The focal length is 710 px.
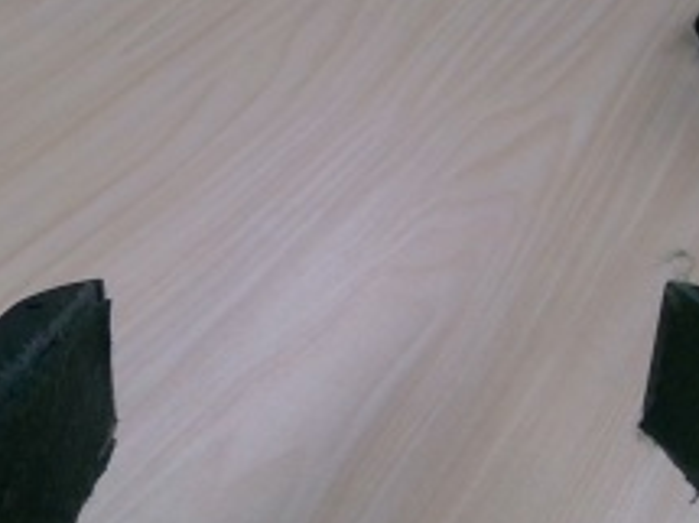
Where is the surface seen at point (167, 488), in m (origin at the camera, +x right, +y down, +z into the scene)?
(-0.058, 0.072, 0.219)

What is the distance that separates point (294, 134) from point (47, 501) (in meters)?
0.251

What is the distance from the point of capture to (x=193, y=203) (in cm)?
28.4

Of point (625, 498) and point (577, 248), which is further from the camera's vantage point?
point (577, 248)

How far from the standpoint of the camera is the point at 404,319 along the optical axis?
0.855 feet

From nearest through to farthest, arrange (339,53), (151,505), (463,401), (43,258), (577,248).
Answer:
1. (151,505)
2. (463,401)
3. (43,258)
4. (577,248)
5. (339,53)

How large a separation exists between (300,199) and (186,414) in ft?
0.330

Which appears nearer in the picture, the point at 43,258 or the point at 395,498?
the point at 395,498

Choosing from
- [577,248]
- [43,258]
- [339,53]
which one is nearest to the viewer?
[43,258]

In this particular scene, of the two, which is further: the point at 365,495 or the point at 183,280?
the point at 183,280

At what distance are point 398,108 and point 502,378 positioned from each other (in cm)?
13.7

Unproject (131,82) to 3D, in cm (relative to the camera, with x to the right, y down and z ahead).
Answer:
(-10.1, -8.2, 32.3)

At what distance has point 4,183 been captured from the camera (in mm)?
284

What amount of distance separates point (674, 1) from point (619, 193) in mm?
149

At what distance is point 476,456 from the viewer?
0.234m

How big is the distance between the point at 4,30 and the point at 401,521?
0.293 metres

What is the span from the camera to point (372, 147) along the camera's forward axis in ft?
1.016

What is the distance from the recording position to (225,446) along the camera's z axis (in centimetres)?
22.9

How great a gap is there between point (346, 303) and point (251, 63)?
0.139 m

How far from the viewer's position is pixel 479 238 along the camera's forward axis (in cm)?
28.5

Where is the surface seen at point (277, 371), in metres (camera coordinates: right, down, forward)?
(-0.025, 0.039, 0.245)

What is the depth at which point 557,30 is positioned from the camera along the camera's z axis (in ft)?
1.196

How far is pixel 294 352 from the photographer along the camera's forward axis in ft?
0.820
